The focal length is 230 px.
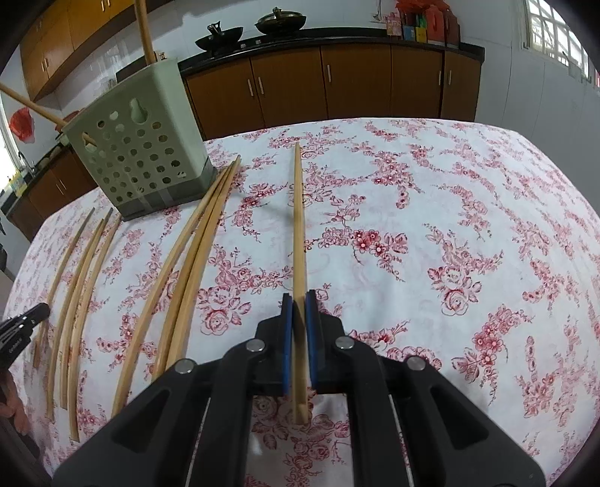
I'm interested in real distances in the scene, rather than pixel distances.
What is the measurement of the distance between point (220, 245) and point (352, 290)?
0.102 meters

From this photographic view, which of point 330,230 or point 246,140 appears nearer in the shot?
point 330,230

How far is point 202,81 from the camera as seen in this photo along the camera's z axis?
954 mm

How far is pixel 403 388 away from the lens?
0.061 metres

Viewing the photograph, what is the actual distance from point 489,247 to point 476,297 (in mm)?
50

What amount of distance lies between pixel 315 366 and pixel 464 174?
0.242 m

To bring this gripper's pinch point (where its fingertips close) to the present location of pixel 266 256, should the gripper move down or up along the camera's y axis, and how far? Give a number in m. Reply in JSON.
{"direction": "up", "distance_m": 0.028}

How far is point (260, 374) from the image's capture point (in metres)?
0.069

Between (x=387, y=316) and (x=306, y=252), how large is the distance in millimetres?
68

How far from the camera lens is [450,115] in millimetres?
1161

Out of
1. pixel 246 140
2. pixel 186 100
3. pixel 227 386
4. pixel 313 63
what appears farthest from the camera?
pixel 313 63

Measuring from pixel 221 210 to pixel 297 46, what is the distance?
3.997 ft

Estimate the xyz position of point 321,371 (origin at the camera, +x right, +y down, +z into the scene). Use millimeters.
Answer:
(8, 44, 70)

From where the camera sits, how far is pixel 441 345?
0.327ft

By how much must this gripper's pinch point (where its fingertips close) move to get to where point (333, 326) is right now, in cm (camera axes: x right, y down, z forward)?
(1.3, -0.2, -3.6)

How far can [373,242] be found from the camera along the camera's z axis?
0.499 feet

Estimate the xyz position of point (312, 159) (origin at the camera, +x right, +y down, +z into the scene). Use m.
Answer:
(0.015, -0.090, 0.233)

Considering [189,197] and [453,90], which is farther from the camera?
[453,90]

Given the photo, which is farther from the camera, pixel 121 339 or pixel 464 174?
pixel 464 174

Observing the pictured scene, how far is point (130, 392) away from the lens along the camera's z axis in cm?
9.7

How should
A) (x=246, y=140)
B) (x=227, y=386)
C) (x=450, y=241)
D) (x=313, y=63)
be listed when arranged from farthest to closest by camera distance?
(x=313, y=63)
(x=246, y=140)
(x=450, y=241)
(x=227, y=386)

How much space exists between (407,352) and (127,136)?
265mm

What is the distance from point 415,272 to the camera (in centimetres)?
13.2

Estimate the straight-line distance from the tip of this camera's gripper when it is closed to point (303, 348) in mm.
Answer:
25

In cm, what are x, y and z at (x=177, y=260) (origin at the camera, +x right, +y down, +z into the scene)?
(-9.7, 1.3, 16.5)

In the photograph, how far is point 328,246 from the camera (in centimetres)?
15.6

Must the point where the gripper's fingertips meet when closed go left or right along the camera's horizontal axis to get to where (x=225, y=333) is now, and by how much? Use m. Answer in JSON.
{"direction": "left", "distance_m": 0.044}
